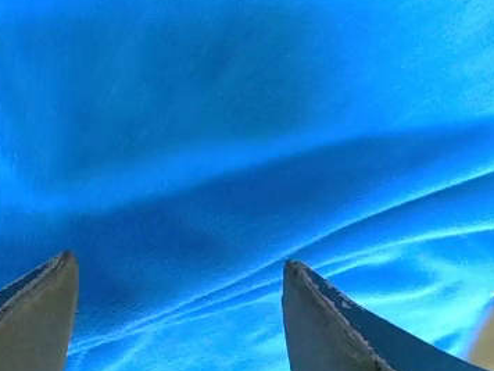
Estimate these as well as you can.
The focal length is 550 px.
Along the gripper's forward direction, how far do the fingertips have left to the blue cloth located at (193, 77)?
0.061 m
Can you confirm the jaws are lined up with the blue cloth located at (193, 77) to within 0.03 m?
yes
